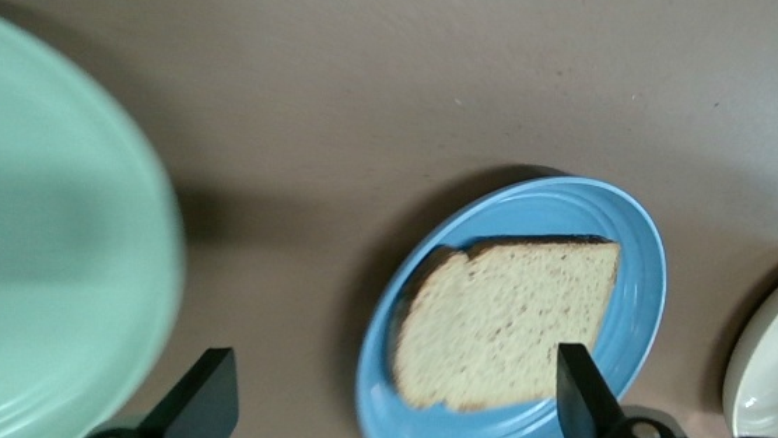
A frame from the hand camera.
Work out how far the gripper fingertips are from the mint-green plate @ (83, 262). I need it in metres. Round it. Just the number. 0.14
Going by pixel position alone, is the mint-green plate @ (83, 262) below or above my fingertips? above
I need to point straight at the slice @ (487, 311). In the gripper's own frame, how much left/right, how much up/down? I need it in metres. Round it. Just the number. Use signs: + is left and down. [-0.04, 0.04]
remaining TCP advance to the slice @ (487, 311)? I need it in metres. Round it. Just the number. 0.13
